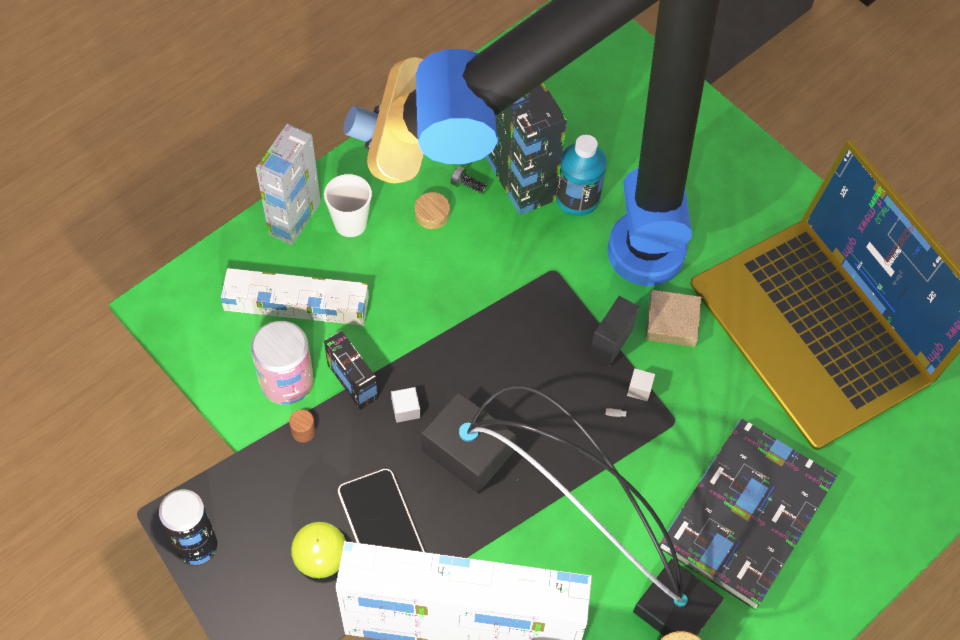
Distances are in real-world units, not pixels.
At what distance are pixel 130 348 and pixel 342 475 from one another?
91.2 cm

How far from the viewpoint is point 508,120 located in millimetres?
1939

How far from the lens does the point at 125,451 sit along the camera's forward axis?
2.531 meters

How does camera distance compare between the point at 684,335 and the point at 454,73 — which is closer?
the point at 454,73

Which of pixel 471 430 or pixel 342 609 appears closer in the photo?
pixel 342 609

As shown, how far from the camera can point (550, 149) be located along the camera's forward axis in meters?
1.947

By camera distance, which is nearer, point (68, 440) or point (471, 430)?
point (471, 430)

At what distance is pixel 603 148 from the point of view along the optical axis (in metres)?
2.126

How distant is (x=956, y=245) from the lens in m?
2.788

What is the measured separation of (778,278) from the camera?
2.012m

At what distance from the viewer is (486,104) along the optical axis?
4.923 feet

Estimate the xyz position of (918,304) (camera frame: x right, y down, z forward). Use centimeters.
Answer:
(59.2, -2.1, 190.5)

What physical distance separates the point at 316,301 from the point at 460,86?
1.775 feet

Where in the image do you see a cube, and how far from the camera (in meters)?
(641,384), 1.906 meters

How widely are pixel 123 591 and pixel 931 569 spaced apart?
140.0cm

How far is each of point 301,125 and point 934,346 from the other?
1.444 m

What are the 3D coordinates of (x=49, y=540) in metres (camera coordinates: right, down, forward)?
(-0.747, 0.382, 2.449)

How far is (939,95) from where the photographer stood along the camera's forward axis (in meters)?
2.962

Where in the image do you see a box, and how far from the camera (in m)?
(529, 149), 1.921 m
